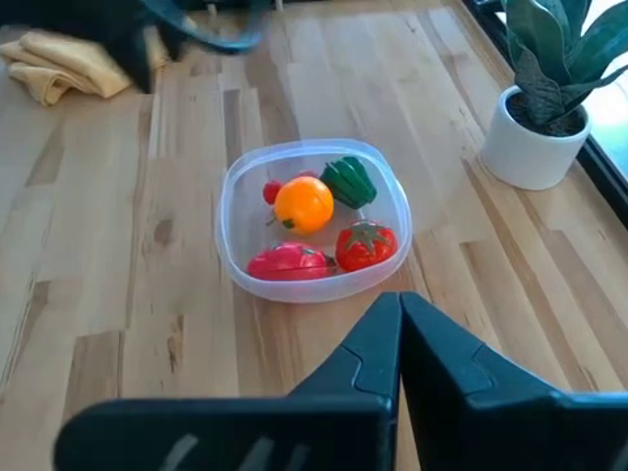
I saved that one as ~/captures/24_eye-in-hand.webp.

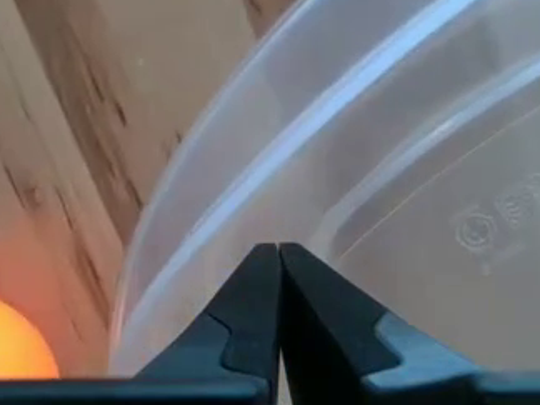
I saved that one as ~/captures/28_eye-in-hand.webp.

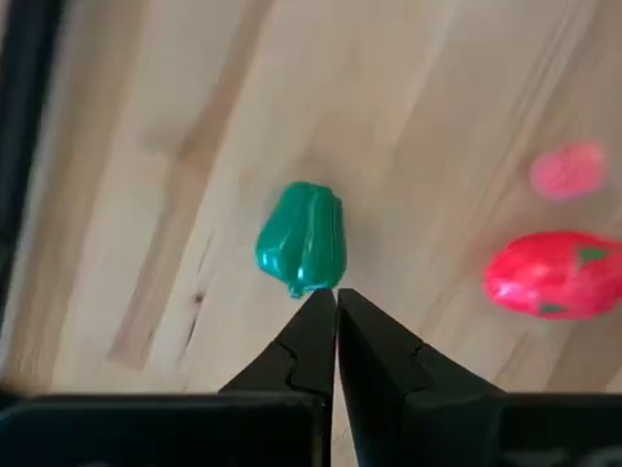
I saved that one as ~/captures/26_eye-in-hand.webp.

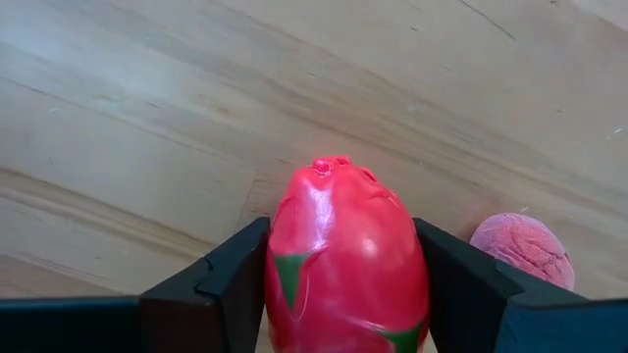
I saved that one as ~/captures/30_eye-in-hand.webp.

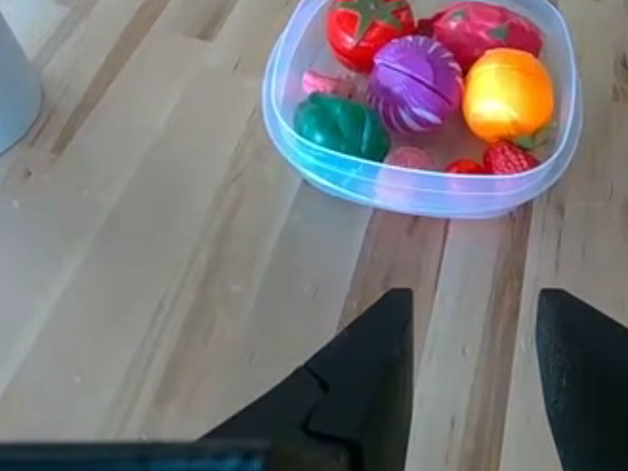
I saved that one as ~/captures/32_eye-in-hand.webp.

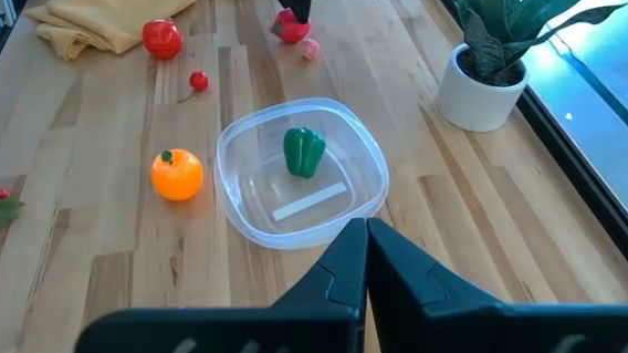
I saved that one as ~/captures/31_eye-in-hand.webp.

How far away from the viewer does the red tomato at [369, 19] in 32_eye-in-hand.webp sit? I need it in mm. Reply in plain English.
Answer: 348 mm or so.
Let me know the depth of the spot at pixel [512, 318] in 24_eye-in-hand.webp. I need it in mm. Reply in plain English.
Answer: Approximately 370 mm.
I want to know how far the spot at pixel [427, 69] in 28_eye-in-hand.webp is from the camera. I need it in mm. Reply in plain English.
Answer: Looks like 108 mm.
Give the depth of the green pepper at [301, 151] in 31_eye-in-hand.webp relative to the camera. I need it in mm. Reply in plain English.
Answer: The depth is 399 mm.
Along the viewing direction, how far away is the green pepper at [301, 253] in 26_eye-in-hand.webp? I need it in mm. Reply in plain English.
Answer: 205 mm or so.
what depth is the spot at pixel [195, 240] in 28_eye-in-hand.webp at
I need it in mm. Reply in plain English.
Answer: I'd estimate 121 mm.
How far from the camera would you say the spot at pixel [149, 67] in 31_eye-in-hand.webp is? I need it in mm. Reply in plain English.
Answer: Depth: 535 mm.
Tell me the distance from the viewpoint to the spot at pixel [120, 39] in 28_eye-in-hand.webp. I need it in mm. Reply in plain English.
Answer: Roughly 110 mm.
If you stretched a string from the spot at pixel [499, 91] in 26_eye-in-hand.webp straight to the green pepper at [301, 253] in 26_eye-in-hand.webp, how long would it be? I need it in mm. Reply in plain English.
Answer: Straight line: 125 mm.
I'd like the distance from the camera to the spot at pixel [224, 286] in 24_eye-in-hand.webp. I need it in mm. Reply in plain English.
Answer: 408 mm or so.
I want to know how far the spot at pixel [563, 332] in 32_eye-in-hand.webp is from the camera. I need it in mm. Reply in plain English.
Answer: 84 mm.
